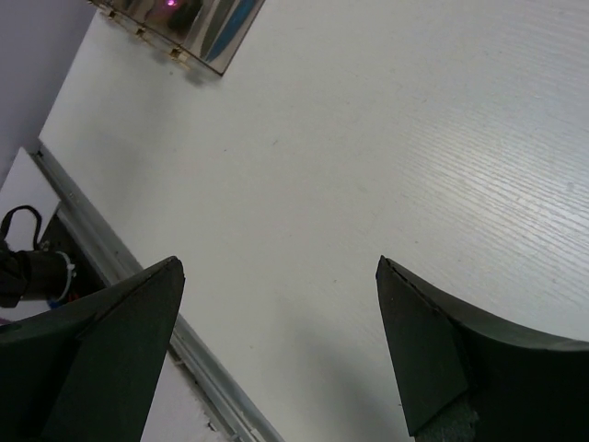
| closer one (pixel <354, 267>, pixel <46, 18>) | pixel <354, 267> |
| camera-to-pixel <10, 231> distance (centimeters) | 59.6 |
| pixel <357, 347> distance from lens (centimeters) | 27.7 |
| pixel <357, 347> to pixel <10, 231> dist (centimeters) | 62.0 |
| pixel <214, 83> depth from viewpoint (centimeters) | 40.3 |
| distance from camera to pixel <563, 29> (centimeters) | 23.7 |
